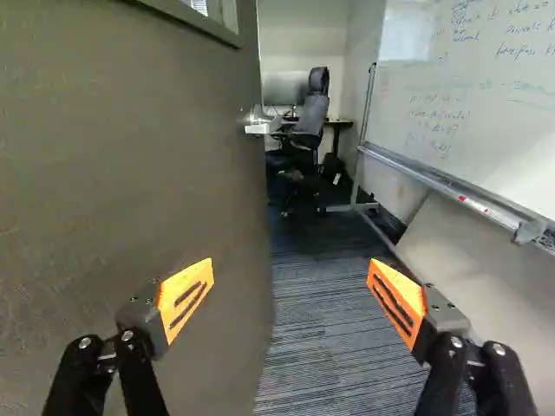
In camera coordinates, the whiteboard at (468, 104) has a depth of 84.5 centimetres.
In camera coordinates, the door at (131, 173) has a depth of 21.2 centimetres.
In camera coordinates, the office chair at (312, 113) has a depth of 187.0 centimetres.
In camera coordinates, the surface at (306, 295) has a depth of 126.6 centimetres.
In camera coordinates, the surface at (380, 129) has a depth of 148.0 centimetres.
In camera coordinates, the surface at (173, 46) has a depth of 25.2 centimetres.
